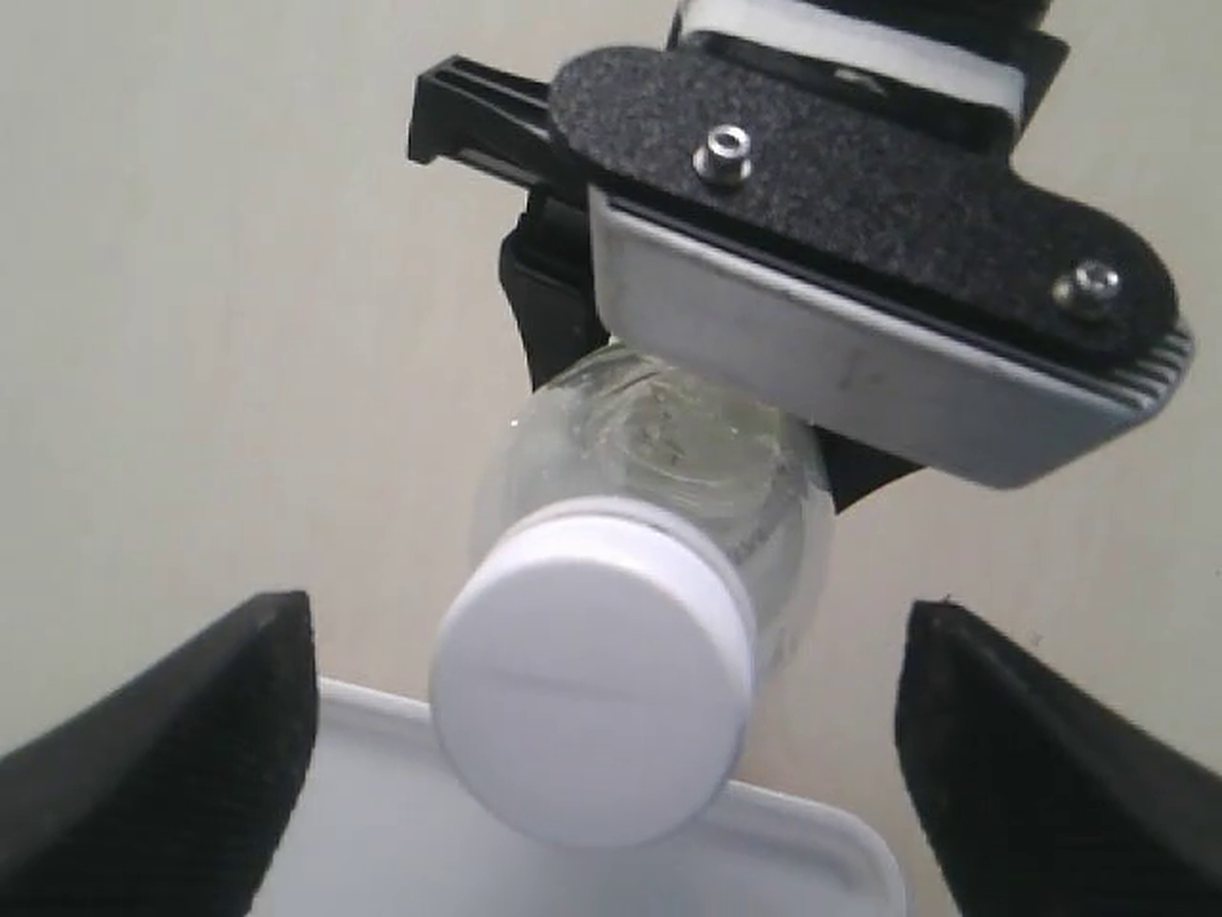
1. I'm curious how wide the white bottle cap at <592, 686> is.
about 4.0 centimetres
